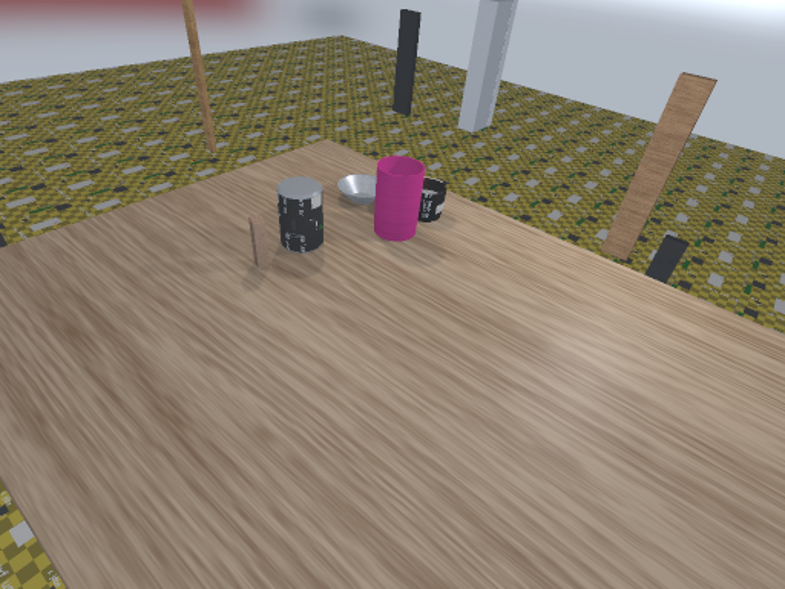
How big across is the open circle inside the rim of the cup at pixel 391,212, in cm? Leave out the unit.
7.9

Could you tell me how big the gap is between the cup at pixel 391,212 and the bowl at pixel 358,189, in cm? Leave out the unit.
3.9

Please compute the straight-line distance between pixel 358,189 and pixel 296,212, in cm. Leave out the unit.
26.5

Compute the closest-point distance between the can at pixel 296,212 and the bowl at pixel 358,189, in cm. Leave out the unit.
11.3

